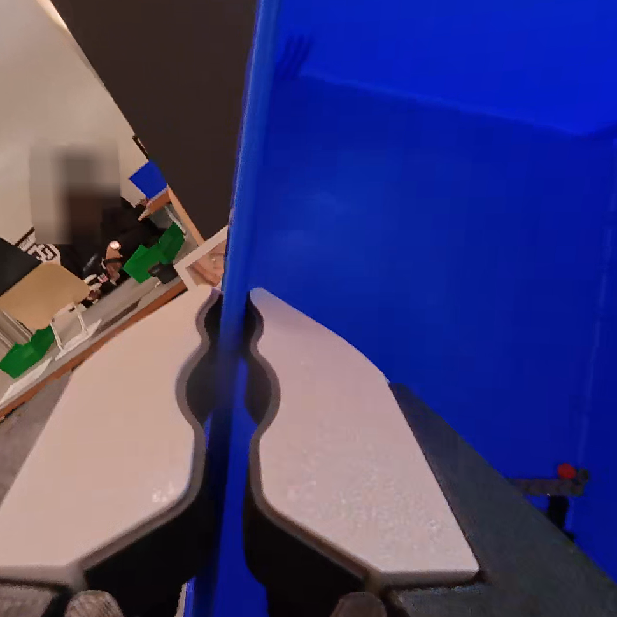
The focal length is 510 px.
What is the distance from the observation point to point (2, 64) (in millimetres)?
4007

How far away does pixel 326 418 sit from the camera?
0.087 metres

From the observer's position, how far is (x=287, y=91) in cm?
22.1

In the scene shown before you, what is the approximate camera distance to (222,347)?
0.116 metres

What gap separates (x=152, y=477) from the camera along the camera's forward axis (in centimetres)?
7.1

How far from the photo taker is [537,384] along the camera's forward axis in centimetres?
25.6

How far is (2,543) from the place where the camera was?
59mm

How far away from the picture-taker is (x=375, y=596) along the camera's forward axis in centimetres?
6.1

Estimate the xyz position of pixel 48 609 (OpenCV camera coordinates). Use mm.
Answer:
(-30, 35, 54)

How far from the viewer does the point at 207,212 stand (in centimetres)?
48.2
